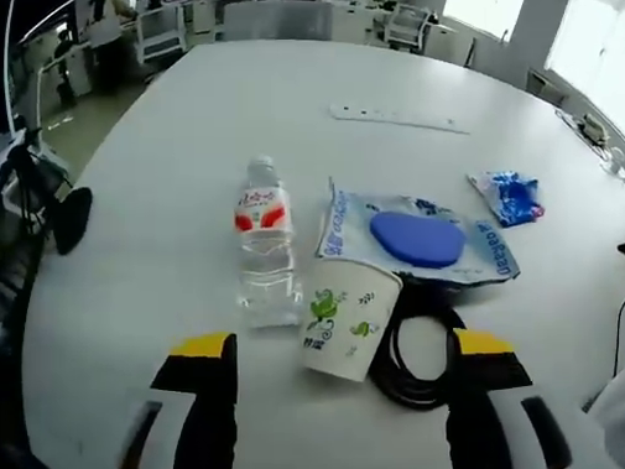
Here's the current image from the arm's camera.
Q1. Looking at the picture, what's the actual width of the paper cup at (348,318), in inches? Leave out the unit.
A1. 2.3

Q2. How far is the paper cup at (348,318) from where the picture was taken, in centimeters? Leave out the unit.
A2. 16.5

